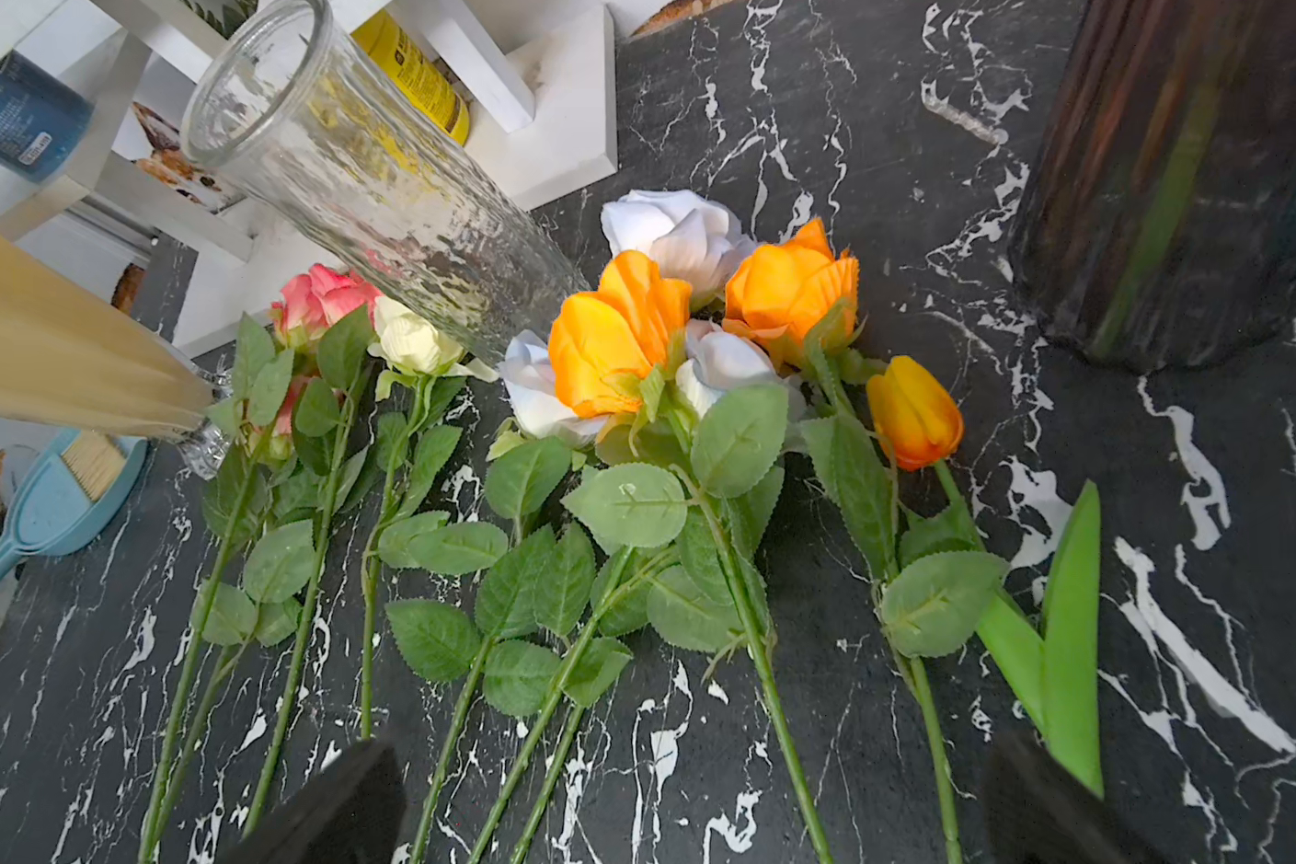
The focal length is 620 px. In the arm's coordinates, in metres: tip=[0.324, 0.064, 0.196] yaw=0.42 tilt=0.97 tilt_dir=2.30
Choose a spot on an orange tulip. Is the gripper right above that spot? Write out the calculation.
Orange tulip: at (913, 412)
Spot straight below the gripper: (881, 748)
Offset right in the image ≈ 0.033 m
Offset up in the image ≈ 0.115 m
Image right, in the arm's axes = (cos(yaw), sin(yaw)) = (cos(0.42), sin(0.42)) = (0.913, 0.408)
Image up, in the arm's axes = (-sin(yaw), cos(yaw)) = (-0.408, 0.913)
Move = offset right * image right + offset up * image up = 0.033 * (0.913, 0.408) + 0.115 * (-0.408, 0.913) = (-0.017, 0.118) m
Target = tip + move = (0.324, 0.064) + (-0.017, 0.118) = (0.307, 0.182) m
Distance to move = sqrt((-0.017)^2 + 0.118^2) = 0.119 m
Lined up (within 0.02 m)? 0.119 >= 0.02, so no
